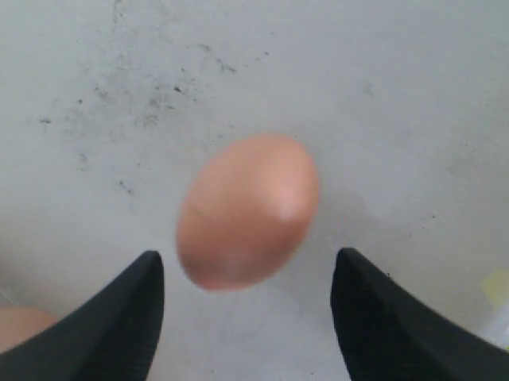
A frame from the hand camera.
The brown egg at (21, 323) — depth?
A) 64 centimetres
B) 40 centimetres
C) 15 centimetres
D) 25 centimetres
C
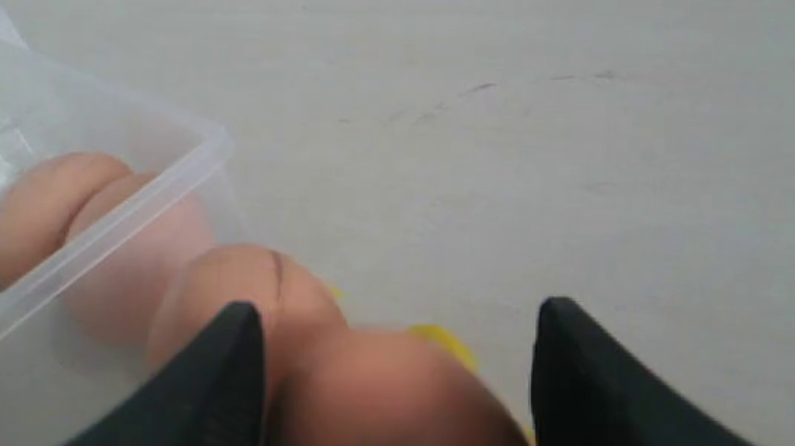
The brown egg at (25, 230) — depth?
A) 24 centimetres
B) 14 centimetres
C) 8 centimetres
A
